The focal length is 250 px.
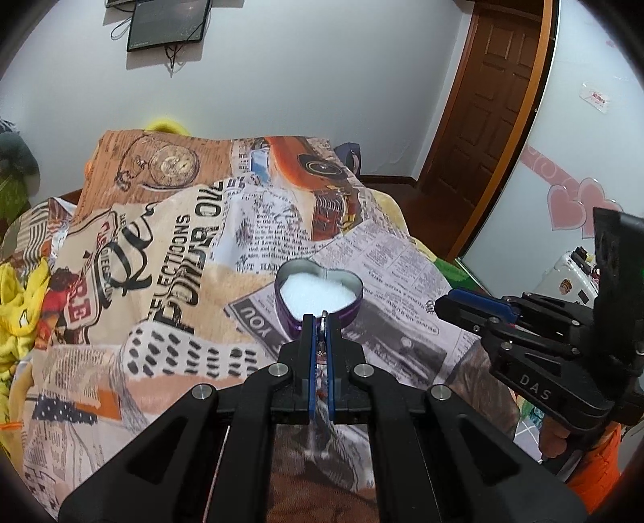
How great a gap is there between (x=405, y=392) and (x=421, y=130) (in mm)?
2292

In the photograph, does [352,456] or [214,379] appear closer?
[352,456]

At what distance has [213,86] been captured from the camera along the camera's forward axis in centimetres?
97.3

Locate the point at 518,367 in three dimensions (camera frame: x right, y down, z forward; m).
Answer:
(0.091, 0.050, 0.081)

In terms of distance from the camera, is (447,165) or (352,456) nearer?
(352,456)

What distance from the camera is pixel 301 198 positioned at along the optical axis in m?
0.433

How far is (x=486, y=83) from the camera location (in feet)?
3.995

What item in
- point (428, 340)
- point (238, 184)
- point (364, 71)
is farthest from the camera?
point (364, 71)

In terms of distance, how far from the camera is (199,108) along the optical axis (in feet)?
3.368

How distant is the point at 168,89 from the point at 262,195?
113.0 centimetres

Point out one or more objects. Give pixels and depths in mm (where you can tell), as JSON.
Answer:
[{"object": "silver ring", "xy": [323, 322]}, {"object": "newspaper-print cloth", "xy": [181, 250], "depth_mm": 298}, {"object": "mirrored wardrobe", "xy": [584, 161]}, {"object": "purple heart-shaped tin", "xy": [318, 296], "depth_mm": 277}, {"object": "wooden door", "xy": [491, 101], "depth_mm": 1248}]

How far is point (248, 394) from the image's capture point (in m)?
0.065

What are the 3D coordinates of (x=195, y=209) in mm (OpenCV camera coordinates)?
(-195, -76, 338)

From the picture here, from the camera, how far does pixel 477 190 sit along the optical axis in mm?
1601

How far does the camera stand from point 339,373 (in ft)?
0.271

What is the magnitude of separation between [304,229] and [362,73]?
1500 mm

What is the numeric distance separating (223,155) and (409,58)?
1612mm

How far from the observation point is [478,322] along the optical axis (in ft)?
0.431
